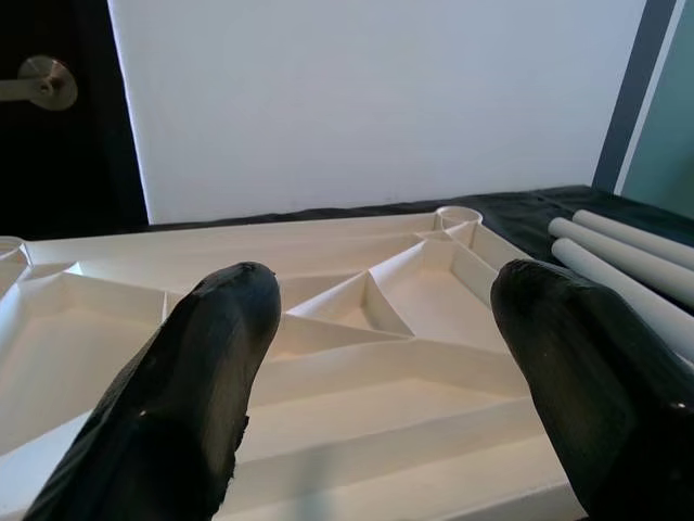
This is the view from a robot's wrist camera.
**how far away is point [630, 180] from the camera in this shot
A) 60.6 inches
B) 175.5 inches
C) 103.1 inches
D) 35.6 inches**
D

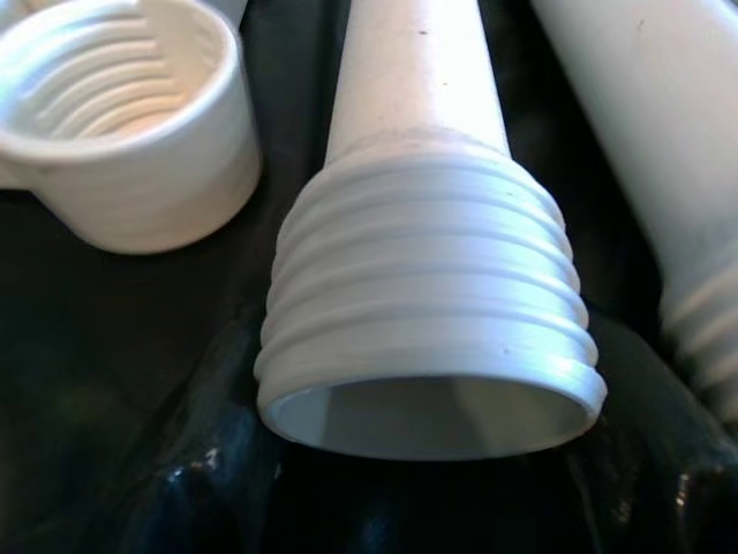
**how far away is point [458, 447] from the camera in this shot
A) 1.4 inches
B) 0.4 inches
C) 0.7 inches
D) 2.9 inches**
D

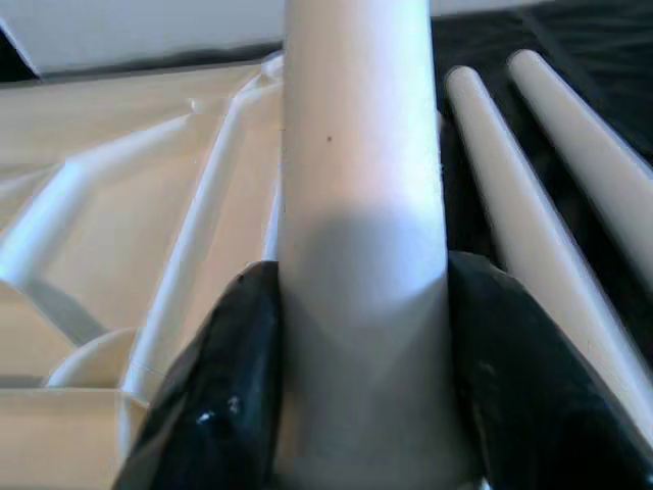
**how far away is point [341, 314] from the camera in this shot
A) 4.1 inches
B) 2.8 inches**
B

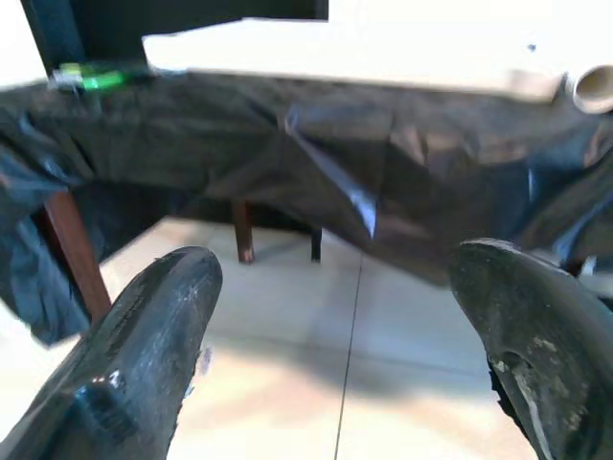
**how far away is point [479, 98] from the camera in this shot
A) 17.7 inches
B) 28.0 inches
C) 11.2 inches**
A

